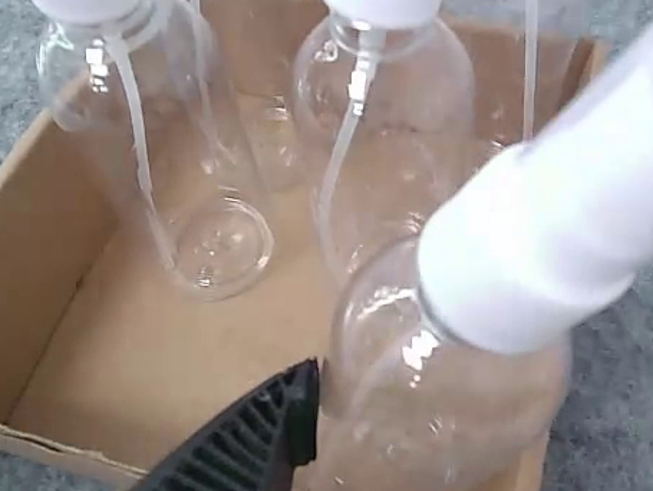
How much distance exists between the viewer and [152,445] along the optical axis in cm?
19.6

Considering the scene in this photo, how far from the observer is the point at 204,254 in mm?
230

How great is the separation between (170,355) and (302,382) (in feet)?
0.35

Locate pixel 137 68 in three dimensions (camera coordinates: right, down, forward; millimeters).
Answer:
(-44, -41, 158)

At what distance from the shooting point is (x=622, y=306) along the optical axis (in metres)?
0.20

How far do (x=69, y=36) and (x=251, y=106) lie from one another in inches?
4.45

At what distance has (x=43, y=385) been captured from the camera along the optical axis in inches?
8.29

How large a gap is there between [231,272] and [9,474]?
8.8 cm

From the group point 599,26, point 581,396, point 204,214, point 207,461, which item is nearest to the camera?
point 207,461

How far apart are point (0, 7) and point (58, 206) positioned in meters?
0.16

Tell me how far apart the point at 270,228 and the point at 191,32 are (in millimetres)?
85

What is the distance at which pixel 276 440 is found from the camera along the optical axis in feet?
0.34

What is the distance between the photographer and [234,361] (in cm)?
20.8

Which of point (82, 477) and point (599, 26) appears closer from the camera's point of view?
point (82, 477)

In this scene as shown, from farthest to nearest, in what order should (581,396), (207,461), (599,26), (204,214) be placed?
(599,26) → (204,214) → (581,396) → (207,461)

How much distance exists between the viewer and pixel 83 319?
0.22 m

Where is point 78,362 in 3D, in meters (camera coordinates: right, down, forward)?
(-0.078, 0.037, 0.214)

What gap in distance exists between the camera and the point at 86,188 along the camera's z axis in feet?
0.74

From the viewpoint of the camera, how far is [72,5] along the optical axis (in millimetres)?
145

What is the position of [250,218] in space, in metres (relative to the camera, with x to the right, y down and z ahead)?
(-0.027, -0.009, 0.236)

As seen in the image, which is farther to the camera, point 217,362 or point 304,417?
point 217,362

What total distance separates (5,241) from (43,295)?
0.081ft

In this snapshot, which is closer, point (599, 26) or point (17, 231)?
point (17, 231)
